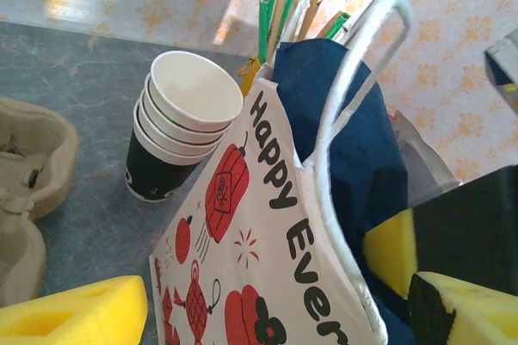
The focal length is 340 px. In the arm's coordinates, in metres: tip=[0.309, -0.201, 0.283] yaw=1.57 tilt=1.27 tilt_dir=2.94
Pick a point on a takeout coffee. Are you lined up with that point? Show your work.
Takeout coffee: pixel (176, 122)
Where the gripper would land if it went straight down: below the image
Gap right in the image ≈ -0.024 m
Gap up in the image ≈ 0.182 m
Image right, in the arm's axes = (cos(yaw), sin(yaw)) = (cos(1.57), sin(1.57)) = (0.001, 1.000)
Image up, in the arm's axes = (-sin(yaw), cos(yaw)) = (-1.000, 0.001)
Move = gap right × image right + gap up × image up = -0.024 × (0.001, 1.000) + 0.182 × (-1.000, 0.001) = (-0.182, -0.024) m
New position = tip + move = (0.309, -0.201) + (-0.182, -0.024) = (0.127, -0.225) m
Length of the move = √((-0.182)² + (-0.024)²) = 0.184 m
Lined up (within 0.02 m)? 0.184 ≥ 0.02, so no
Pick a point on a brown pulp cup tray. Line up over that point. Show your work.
Brown pulp cup tray: pixel (26, 174)
Where the gripper would land if it went straight down: below the image
Gap right in the image ≈ -0.125 m
Gap up in the image ≈ 0.169 m
Image right, in the arm's axes = (cos(yaw), sin(yaw)) = (cos(1.57), sin(1.57)) = (0.001, 1.000)
Image up, in the arm's axes = (-sin(yaw), cos(yaw)) = (-1.000, 0.001)
Move = gap right × image right + gap up × image up = -0.125 × (0.001, 1.000) + 0.169 × (-1.000, 0.001) = (-0.169, -0.125) m
New position = tip + move = (0.309, -0.201) + (-0.169, -0.125) = (0.140, -0.326) m
Length of the move = √((-0.169)² + (-0.125)²) = 0.210 m
Lined up before the move (within 0.02 m)? 0.210 ≥ 0.02, so no
